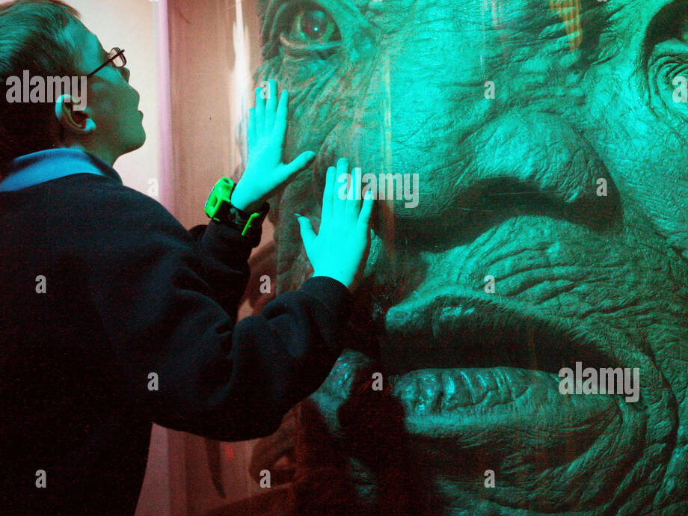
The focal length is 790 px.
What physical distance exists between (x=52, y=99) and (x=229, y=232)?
355 mm

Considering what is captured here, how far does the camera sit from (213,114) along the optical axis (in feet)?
4.47

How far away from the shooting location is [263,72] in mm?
1347

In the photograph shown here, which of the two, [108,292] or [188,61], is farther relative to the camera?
[188,61]

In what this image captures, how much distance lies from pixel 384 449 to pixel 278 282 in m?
0.32

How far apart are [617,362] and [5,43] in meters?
1.09

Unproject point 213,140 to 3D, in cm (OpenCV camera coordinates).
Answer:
(-23, -20, 137)

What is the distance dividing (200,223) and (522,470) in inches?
26.9

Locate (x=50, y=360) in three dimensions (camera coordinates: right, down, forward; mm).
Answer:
(-447, 155, 1229)

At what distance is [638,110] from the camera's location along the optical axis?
1.26 meters

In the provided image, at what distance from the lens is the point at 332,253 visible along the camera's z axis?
1236 millimetres

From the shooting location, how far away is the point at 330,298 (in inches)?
46.8

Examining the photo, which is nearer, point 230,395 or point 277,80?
point 230,395

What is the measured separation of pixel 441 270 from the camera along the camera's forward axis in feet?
4.13

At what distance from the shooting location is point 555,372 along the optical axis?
1.24 meters

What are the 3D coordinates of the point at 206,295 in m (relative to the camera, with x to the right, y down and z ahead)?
(-0.20, 0.05, 1.16)

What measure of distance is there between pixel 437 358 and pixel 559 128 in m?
0.42

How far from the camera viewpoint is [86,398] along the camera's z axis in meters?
1.24

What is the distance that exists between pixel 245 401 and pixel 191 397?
77 mm

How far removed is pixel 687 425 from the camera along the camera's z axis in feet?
4.04
